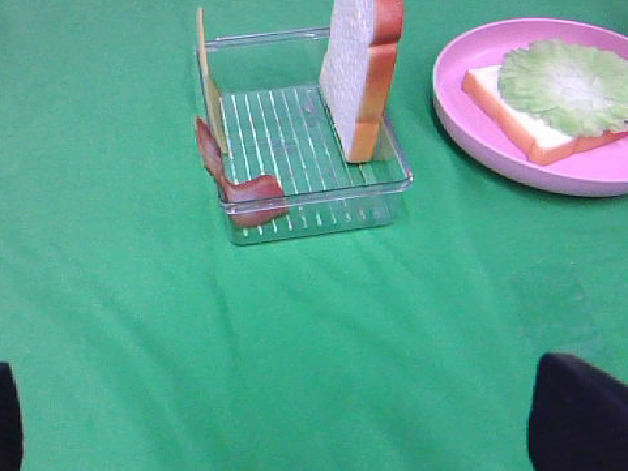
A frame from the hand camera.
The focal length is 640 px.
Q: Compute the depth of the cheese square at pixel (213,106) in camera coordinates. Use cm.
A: About 49.2 cm.
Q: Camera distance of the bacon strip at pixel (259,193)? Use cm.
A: Close to 45.6 cm.
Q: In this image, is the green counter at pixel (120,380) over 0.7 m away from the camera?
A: no
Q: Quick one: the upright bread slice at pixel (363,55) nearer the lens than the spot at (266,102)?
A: yes
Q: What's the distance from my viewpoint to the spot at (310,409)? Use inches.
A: About 15.2 in from the camera.
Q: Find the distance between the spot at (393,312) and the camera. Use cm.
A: That's 43.2 cm.
